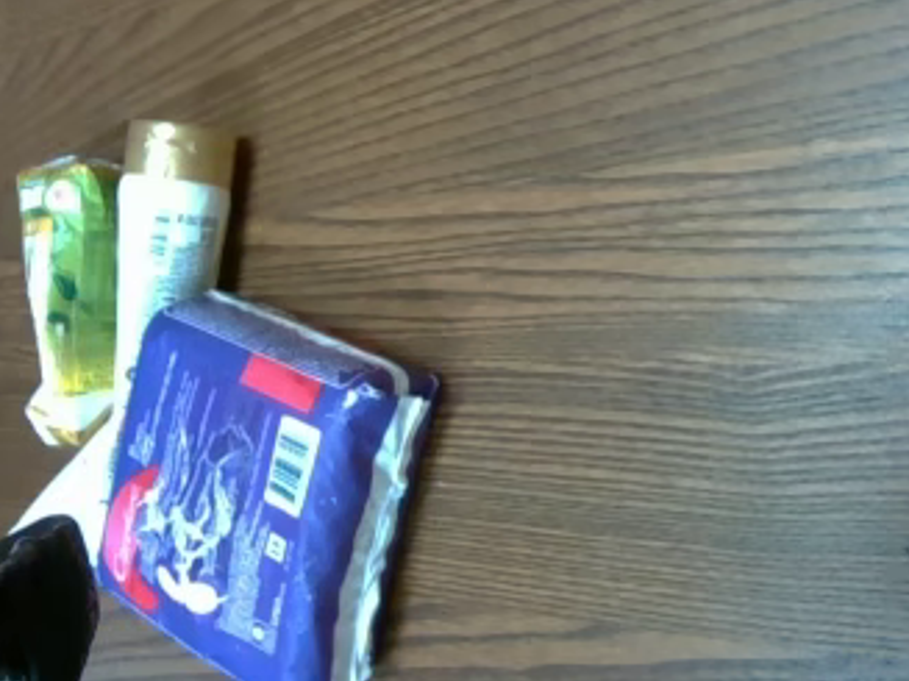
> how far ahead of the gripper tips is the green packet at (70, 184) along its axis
0.323 m
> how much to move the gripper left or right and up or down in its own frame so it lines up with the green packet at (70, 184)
left: 0.216 m, then down: 0.082 m
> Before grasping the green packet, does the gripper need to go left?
yes
